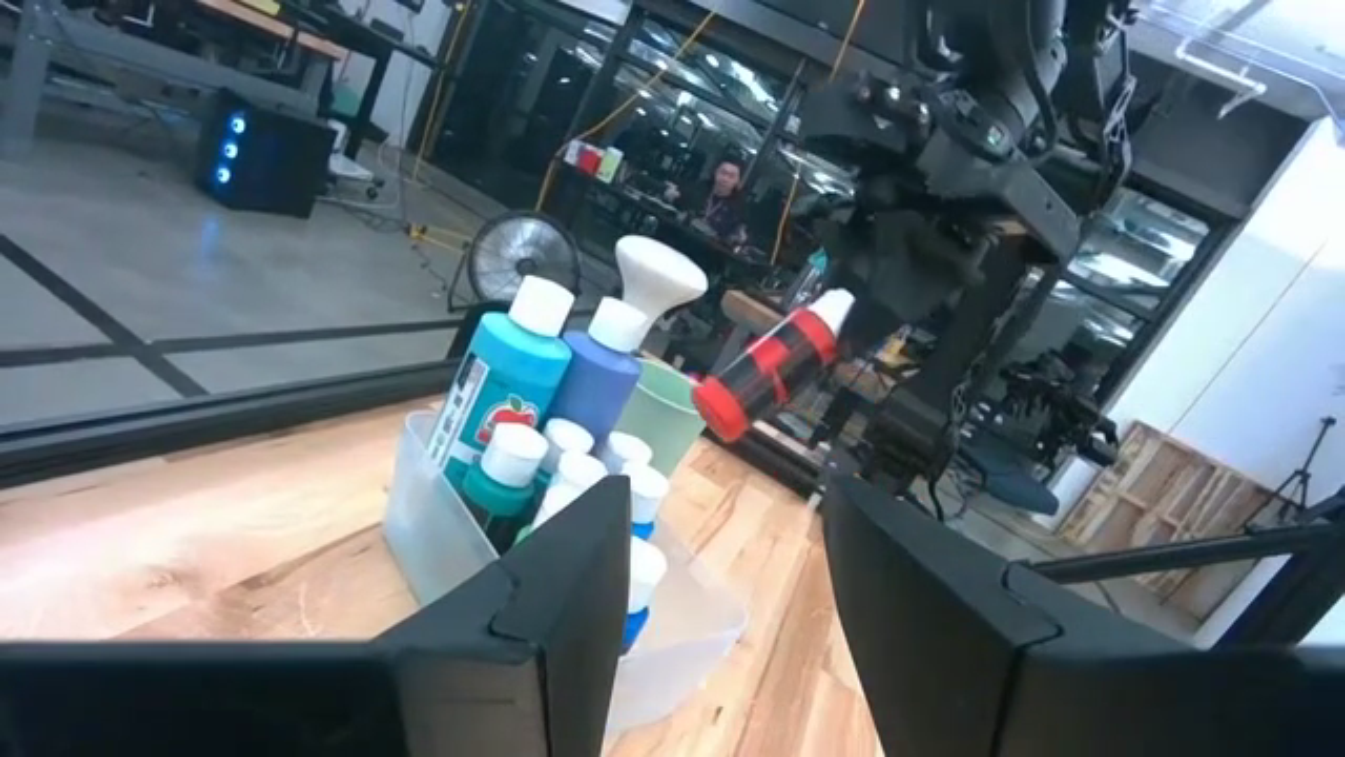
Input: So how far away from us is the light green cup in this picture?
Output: Around 46.7 cm
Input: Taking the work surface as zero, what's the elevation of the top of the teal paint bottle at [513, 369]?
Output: Around 15.9 cm
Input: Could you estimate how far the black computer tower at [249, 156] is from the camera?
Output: Around 312.0 cm
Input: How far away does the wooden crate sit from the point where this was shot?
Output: Around 436.5 cm
